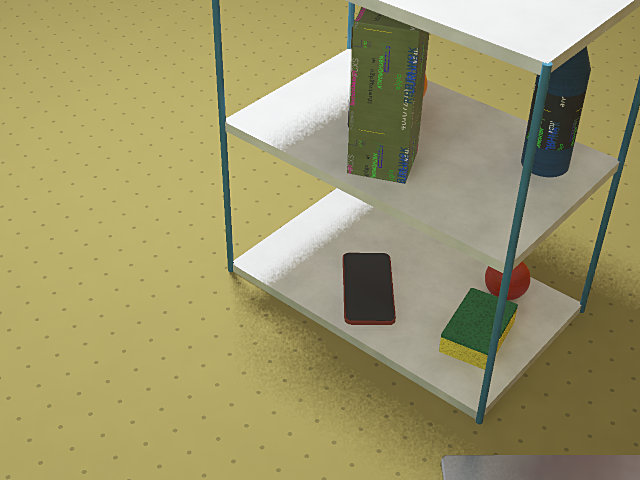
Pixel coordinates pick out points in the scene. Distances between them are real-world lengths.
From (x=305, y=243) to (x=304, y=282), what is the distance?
8.9cm

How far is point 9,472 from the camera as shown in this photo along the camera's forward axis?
1.142 meters

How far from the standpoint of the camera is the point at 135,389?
124.6 centimetres

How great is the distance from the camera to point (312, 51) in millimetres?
1957

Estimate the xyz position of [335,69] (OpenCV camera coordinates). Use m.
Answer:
(0.022, -0.246, 1.371)

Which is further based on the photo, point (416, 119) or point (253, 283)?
point (253, 283)

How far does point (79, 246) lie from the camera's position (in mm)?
1467

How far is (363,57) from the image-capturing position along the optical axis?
1067 millimetres

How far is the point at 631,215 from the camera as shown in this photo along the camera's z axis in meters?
1.550

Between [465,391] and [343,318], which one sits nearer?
[465,391]

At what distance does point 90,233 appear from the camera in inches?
58.72

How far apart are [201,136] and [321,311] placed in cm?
51.1

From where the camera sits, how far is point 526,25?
94.4cm

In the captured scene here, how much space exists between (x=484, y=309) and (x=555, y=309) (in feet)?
0.402

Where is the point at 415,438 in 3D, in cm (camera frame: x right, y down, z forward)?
(12.0, 24.9, 119.1)

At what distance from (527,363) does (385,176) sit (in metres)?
0.334
